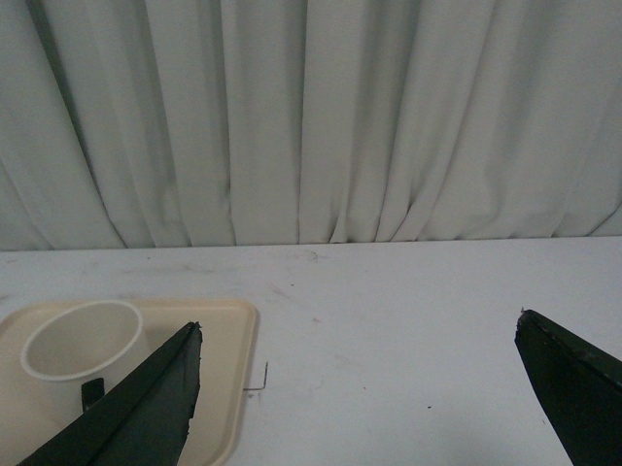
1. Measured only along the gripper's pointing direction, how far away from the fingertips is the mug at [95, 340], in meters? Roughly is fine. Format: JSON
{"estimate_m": 0.21}
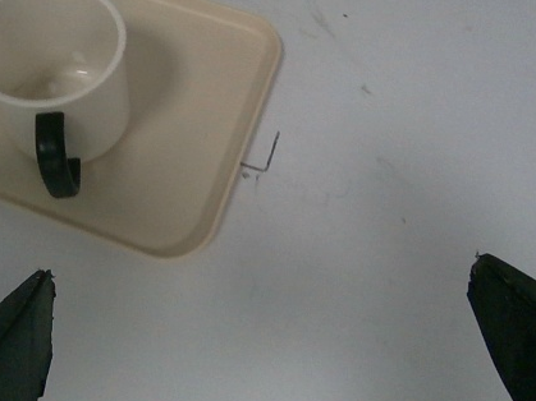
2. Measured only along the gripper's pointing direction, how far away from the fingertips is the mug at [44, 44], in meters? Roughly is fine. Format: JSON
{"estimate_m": 0.28}
